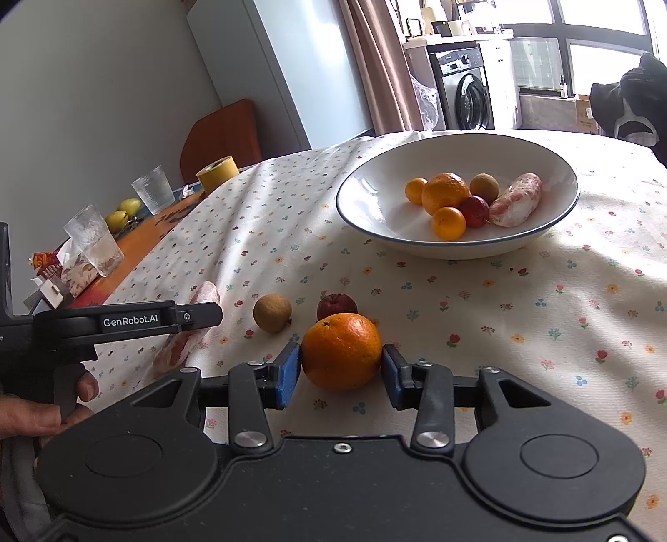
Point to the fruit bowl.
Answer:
(554,217)

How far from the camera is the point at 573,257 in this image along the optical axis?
169 mm

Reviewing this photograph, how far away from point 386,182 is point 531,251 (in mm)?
159

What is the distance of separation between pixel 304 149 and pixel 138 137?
0.741 meters

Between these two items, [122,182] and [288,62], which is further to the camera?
[122,182]

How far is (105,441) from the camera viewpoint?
0.044m

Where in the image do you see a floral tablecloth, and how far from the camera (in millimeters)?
(458, 300), 183 millimeters

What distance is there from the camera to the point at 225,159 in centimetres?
56.8

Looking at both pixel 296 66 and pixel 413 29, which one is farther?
pixel 413 29

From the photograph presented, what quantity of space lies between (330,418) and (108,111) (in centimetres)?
141.1

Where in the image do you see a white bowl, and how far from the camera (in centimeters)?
[362, 184], 28.8 centimeters

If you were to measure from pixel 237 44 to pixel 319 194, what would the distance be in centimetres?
95.2

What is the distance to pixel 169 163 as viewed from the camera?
1.154 m

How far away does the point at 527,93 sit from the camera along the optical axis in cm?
194.2

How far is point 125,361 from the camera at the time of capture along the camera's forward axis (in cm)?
24.0

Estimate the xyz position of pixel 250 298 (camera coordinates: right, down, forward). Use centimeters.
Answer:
(-7.7, 1.9, 25.3)

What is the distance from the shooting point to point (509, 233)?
204mm

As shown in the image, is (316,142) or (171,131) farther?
(171,131)

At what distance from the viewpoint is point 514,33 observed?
168.1 cm

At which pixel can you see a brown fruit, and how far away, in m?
(271, 314), 0.205 m

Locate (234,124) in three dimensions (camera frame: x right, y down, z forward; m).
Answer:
(-0.415, -0.576, 1.040)
